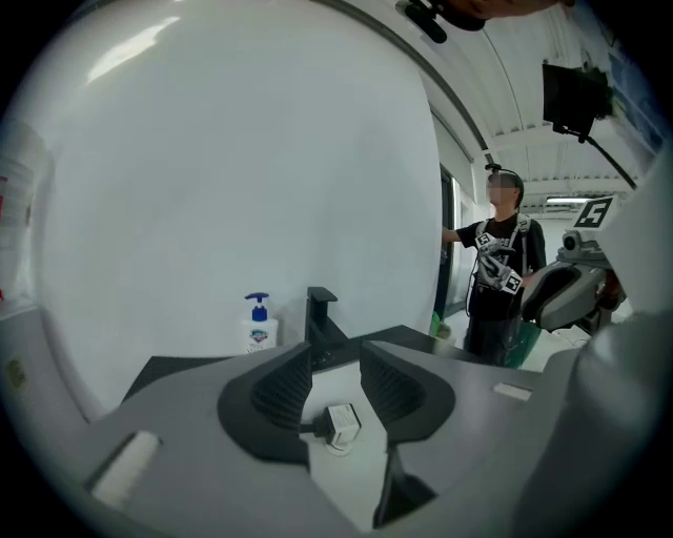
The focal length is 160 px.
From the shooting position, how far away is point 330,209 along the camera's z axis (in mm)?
404

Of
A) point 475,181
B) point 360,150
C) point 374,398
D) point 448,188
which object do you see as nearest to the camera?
point 374,398

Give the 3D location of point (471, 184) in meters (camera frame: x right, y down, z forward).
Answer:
(1.646, -1.026, 1.464)

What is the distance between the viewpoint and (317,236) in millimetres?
391

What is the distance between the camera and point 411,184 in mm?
568

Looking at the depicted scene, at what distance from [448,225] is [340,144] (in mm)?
1284

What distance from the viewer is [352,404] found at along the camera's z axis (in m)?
0.307

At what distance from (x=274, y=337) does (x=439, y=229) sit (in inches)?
32.17

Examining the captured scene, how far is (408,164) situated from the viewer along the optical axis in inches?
21.83

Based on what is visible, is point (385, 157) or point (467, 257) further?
point (467, 257)

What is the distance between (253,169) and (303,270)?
260 millimetres

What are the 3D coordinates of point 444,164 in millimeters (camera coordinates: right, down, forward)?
(915, -887, 1062)

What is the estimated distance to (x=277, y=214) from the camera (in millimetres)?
335

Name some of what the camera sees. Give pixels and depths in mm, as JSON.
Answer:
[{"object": "bottle", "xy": [259, 326], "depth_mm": 275}]

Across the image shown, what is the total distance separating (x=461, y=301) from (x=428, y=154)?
1.768 metres

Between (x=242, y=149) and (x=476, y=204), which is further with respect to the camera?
(x=476, y=204)

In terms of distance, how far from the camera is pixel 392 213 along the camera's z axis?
52.1 cm

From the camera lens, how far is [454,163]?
119.1 centimetres
